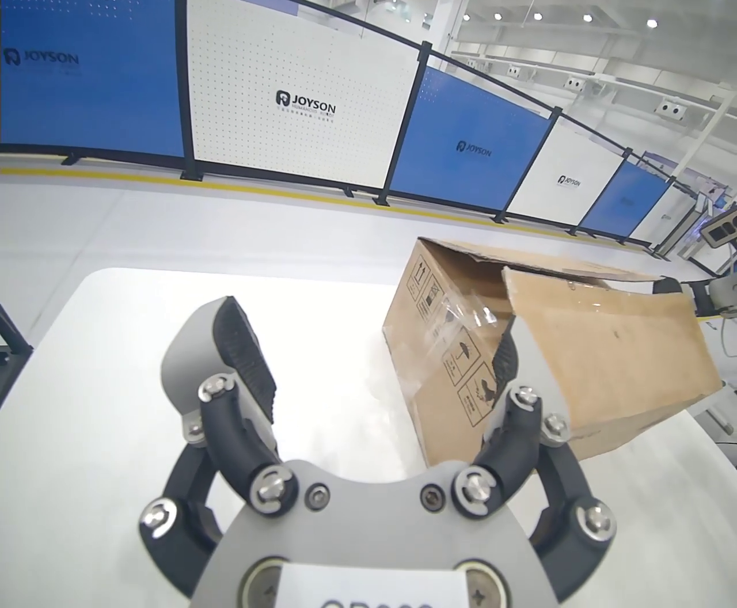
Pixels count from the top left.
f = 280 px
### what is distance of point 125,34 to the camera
4.3 ft

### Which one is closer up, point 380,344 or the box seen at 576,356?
The box seen at 576,356

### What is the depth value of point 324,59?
5.6 ft

